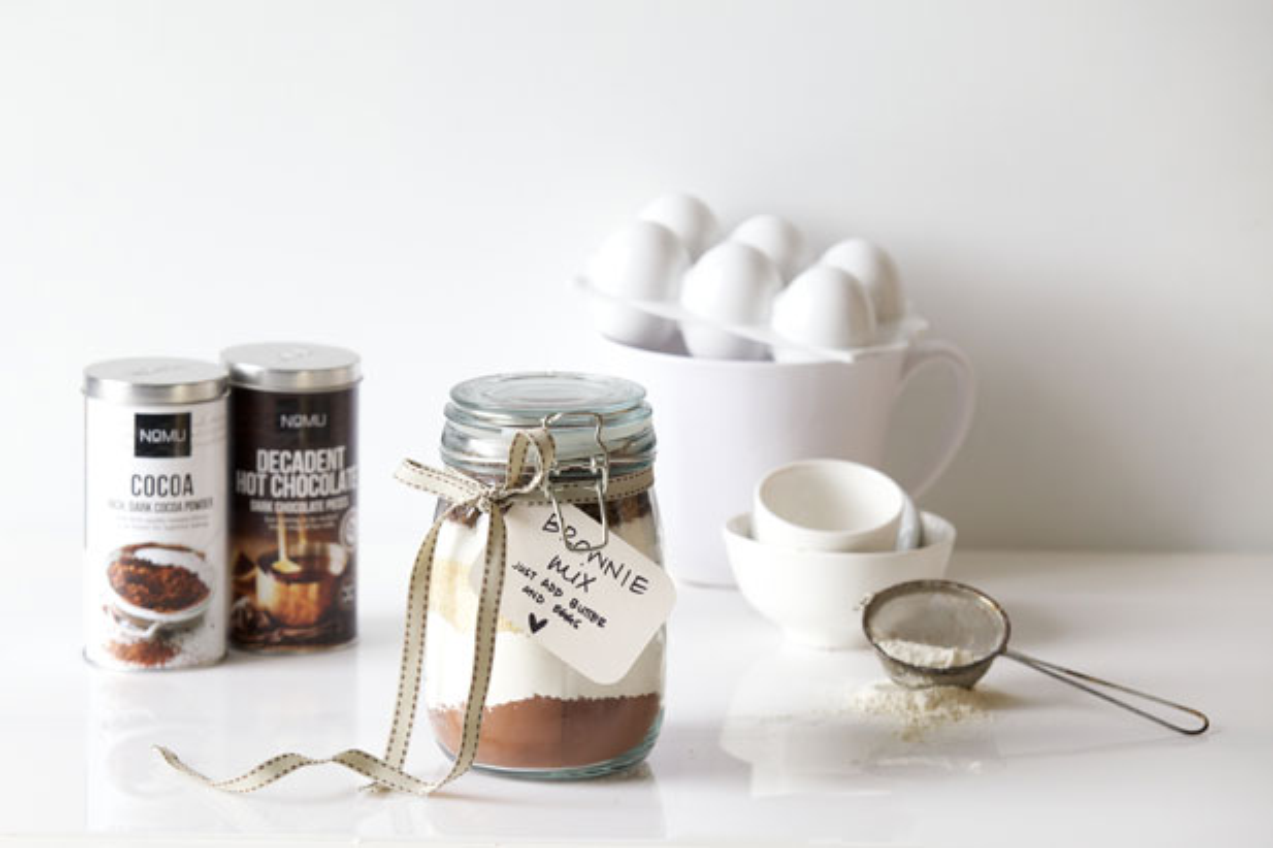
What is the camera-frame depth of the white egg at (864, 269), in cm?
151.3
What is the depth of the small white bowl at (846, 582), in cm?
140.6
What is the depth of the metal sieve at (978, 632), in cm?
139.1
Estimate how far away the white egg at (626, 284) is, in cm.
149.5
